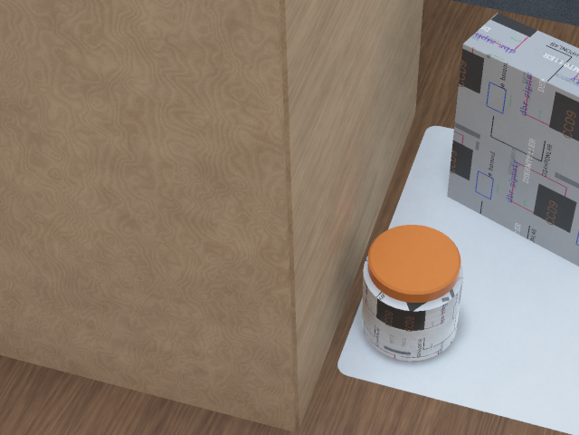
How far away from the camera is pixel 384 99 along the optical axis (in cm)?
110.3

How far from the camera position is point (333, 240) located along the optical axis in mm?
1006

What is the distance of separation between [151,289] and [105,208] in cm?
9.0

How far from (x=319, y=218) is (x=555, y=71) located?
0.893 ft

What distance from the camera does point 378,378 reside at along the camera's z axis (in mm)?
1071

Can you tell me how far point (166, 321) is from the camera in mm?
974

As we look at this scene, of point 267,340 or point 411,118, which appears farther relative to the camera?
point 411,118

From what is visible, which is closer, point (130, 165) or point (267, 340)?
point (130, 165)

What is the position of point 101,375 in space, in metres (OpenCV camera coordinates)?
(-0.169, 0.142, 1.069)

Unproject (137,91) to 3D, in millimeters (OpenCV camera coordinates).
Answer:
(-101, -83, 791)

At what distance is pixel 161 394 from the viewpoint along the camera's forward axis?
1060 millimetres

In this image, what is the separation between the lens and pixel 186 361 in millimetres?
1008

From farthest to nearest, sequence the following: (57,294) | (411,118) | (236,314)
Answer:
(411,118)
(57,294)
(236,314)

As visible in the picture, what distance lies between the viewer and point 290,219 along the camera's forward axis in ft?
2.765

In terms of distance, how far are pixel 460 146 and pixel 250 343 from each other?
331 mm

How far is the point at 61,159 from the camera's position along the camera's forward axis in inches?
34.12

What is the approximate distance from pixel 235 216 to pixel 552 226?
41.3 cm
